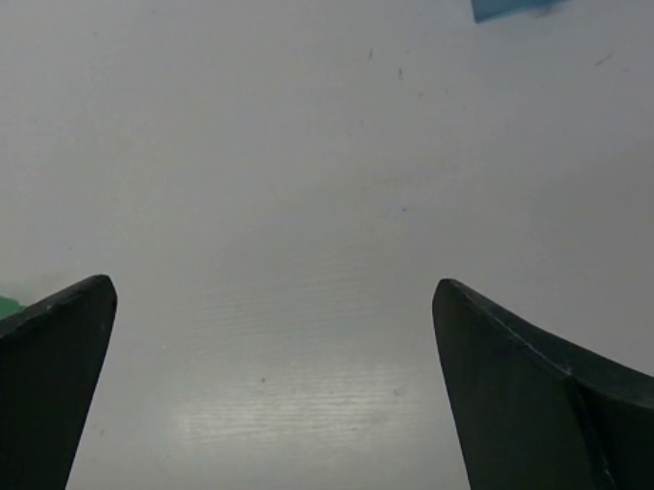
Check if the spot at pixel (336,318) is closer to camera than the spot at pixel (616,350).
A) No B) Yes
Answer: A
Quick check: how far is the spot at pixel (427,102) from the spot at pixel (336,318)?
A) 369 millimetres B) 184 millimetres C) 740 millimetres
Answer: B
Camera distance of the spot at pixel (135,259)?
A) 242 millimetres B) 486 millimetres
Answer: B
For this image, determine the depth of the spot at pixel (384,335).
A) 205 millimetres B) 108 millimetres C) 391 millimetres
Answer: C
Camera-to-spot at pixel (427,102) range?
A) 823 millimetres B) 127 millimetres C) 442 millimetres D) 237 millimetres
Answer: C
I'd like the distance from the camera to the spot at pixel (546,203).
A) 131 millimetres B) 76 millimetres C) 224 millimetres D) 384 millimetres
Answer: D
